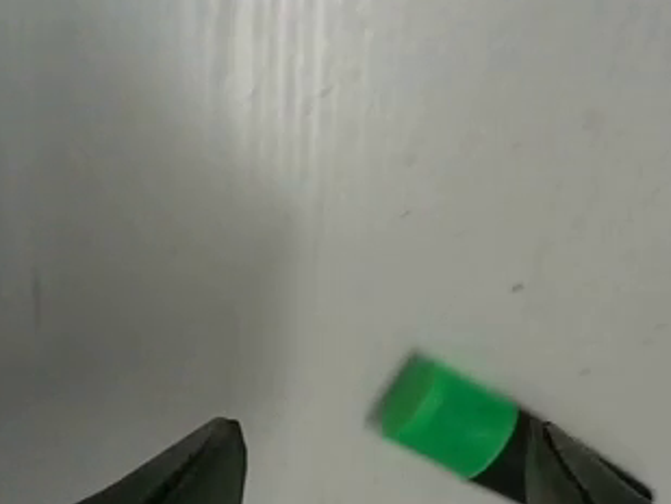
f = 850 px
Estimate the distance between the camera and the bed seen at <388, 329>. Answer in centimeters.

I can't answer that: there isn't a bed in the photo.

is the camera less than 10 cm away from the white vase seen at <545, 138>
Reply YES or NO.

The camera can't see the white vase from here.

